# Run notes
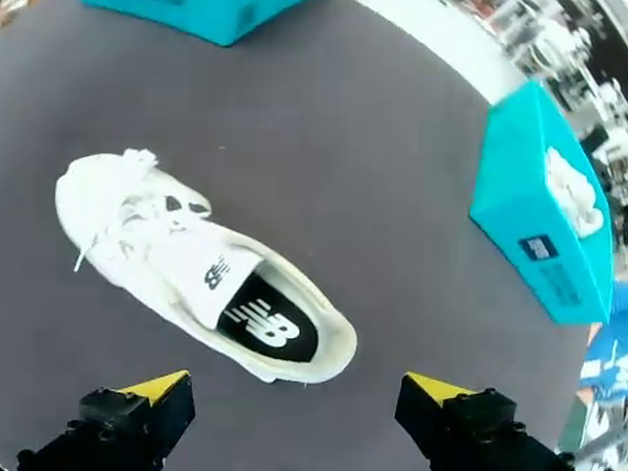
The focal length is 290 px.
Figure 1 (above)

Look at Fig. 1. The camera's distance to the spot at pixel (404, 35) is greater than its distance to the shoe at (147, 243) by 29 centimetres.
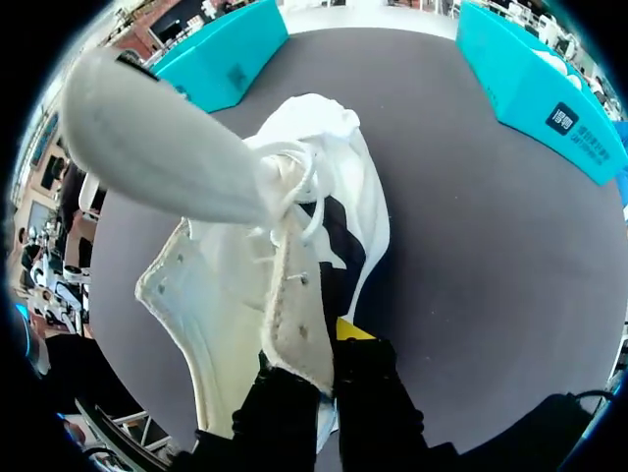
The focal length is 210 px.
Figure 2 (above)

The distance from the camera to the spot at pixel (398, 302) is 17 centimetres.
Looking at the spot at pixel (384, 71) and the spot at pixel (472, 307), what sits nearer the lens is the spot at pixel (472, 307).
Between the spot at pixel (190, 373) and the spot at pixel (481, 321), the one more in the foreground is the spot at pixel (481, 321).
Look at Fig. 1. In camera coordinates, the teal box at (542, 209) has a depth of 29 centimetres.
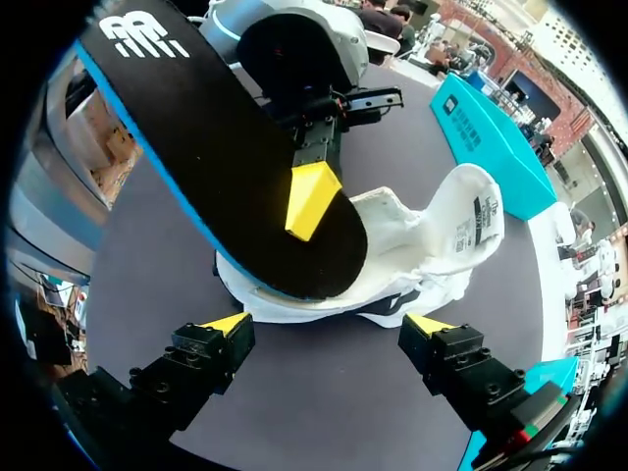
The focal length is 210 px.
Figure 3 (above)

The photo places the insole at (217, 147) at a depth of 7 centimetres.
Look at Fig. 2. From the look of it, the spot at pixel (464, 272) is 16 centimetres from the camera.
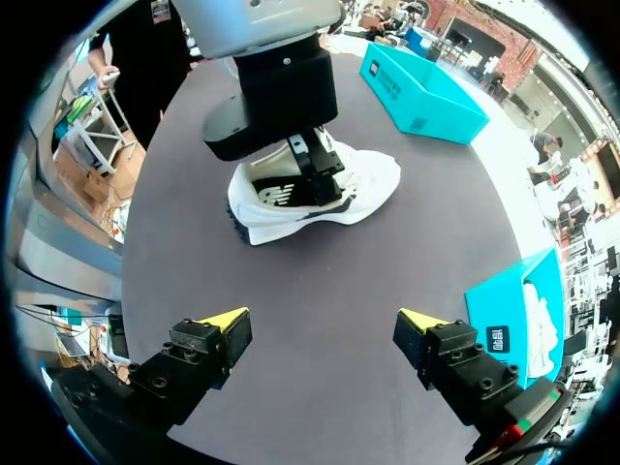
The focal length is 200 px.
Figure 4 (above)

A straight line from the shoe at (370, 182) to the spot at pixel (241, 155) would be 20 centimetres long.
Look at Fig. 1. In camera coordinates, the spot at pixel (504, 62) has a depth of 63 centimetres.
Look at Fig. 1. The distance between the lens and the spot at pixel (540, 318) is 42 centimetres.
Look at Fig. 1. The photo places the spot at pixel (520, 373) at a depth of 37 centimetres.
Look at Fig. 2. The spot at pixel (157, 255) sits 24 centimetres from the camera.
